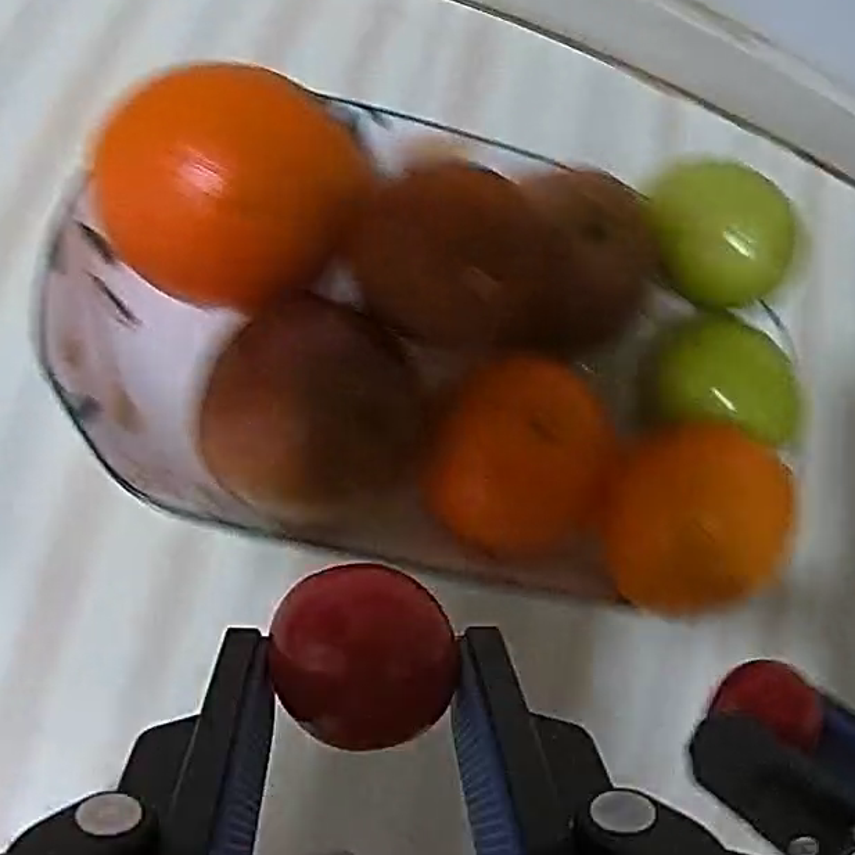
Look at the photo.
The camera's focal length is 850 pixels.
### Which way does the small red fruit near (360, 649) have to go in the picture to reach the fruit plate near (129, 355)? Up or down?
up

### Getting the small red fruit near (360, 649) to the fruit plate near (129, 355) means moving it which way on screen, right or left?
left

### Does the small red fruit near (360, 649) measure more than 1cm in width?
yes

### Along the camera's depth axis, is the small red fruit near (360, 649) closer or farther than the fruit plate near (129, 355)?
closer

